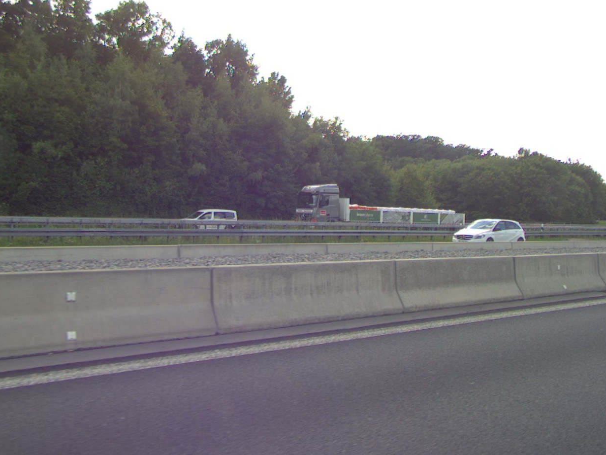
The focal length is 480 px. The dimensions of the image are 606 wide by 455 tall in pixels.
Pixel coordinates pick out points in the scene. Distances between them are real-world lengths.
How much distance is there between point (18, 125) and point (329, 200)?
907 inches

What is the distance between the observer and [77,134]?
3629cm

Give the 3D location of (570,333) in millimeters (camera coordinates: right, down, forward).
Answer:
(3544, 1359, 6986)

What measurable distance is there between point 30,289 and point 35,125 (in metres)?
35.1

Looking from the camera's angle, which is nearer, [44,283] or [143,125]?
[44,283]

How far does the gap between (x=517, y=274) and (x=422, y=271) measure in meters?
2.97

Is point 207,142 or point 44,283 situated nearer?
point 44,283

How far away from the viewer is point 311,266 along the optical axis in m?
7.49

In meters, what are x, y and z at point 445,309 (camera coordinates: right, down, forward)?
(2.39, 1.33, 8.63)

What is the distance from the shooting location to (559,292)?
36.7 ft

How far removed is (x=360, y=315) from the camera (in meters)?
7.68

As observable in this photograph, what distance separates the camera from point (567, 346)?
6.37 m

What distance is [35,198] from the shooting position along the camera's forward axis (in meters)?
34.0

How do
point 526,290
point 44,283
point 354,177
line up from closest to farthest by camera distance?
point 44,283
point 526,290
point 354,177

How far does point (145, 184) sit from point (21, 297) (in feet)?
117

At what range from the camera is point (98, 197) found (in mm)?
37028

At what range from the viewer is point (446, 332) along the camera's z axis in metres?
6.82

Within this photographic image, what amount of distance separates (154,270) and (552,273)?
929cm

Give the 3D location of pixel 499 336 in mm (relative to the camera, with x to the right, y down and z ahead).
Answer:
(2497, 1346, 6606)

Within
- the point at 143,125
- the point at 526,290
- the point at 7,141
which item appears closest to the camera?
the point at 526,290

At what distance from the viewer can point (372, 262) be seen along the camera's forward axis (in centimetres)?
829

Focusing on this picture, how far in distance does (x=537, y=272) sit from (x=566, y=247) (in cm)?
429

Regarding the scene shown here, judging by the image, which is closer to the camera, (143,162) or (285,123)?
(143,162)
